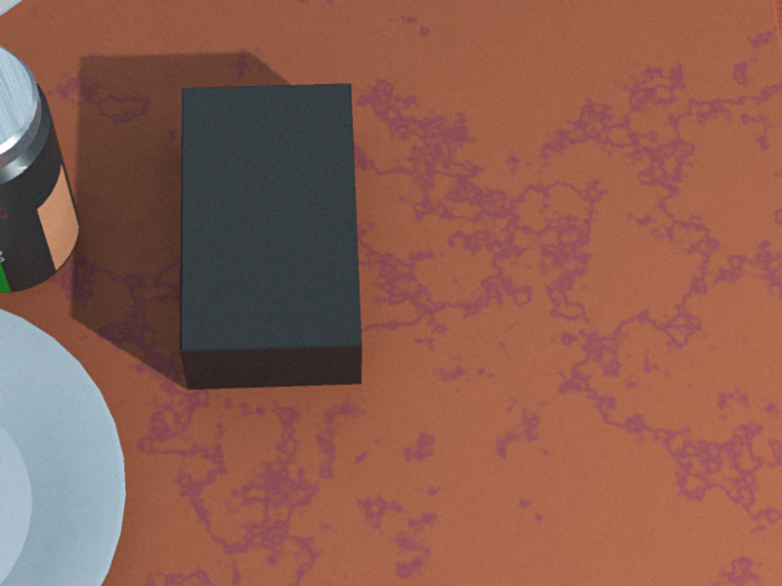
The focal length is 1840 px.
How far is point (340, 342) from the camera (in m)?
0.832
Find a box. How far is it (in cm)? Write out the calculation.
Pixel: (269, 237)
Edges: (263, 86), (272, 386)
Span in the image = √((272 − 263)² + (386 − 86)²) = 300 px
Physical span ≈ 14.7 cm
Distance from the camera = focal length × physical span / span in the image = 1840 × 14.7 / 300 = 90.2 cm
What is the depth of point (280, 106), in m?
0.888
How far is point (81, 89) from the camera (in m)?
0.943
